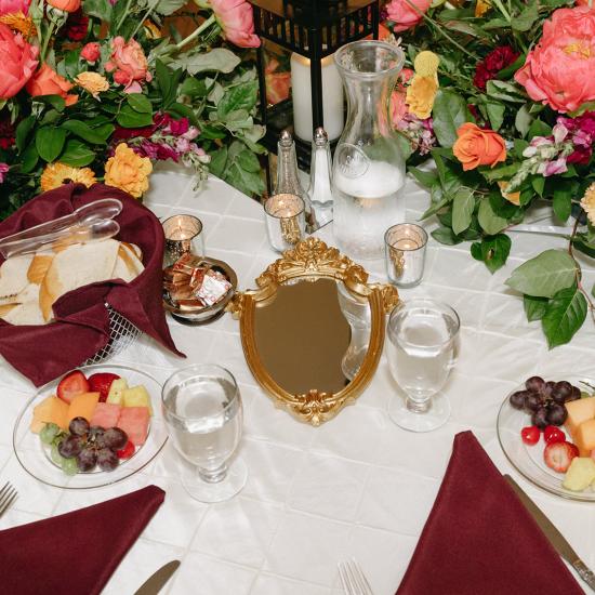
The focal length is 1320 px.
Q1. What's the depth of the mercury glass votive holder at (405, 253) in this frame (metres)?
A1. About 1.53 m.

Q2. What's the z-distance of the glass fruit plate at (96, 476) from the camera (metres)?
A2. About 1.38 m.

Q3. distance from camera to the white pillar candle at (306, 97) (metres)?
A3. About 1.72 m.

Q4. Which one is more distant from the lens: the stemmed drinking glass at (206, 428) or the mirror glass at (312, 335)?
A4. The mirror glass.

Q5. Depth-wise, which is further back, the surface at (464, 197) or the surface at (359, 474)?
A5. The surface at (464, 197).

